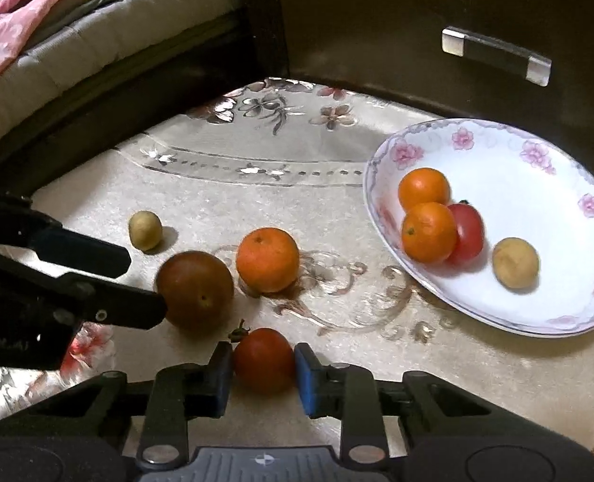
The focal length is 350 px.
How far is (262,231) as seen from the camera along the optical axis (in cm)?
18.9

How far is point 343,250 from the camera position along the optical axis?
0.211 metres

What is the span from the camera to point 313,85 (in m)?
0.349

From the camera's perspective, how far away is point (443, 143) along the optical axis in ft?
0.790

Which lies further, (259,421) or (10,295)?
(259,421)

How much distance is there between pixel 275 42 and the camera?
0.353m

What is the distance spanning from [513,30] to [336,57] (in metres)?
0.181

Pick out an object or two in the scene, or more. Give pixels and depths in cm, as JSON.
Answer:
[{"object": "white flowered plate", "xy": [525, 197], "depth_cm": 21.1}, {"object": "dark red-brown fruit", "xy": [196, 294], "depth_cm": 16.2}, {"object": "red tomato", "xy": [265, 358], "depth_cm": 13.2}, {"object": "small tan fruit", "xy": [145, 230], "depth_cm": 21.1}, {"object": "metal handle", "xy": [497, 53], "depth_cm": 20.6}]

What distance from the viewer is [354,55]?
0.308m

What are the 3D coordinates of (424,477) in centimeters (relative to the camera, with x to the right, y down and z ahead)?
(2.2, 3.8, 4.5)

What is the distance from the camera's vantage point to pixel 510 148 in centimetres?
23.0

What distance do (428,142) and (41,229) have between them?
25.0cm

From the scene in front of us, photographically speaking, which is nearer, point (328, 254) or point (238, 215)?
point (328, 254)

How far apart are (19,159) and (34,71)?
0.080 meters

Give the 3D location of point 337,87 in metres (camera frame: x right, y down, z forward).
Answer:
(0.045, -0.164, 0.348)

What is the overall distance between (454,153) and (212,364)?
0.224m

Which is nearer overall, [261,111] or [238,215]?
[238,215]

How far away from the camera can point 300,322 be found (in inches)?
7.13
